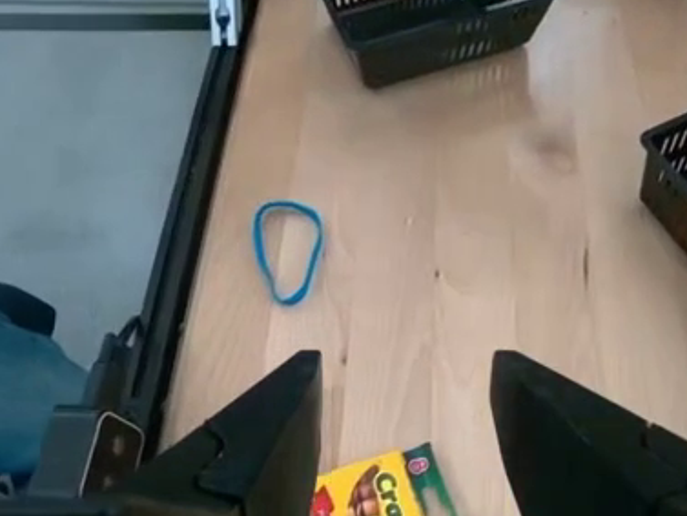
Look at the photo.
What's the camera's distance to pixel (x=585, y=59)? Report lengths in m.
about 0.426 metres
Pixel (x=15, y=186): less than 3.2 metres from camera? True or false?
true
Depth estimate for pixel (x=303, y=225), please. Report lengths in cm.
about 37.5 centimetres
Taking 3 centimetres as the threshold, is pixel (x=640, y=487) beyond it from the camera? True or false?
true
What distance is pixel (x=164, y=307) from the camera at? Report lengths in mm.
about 352 millimetres
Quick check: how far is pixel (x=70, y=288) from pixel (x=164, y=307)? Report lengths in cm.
about 105.1 centimetres
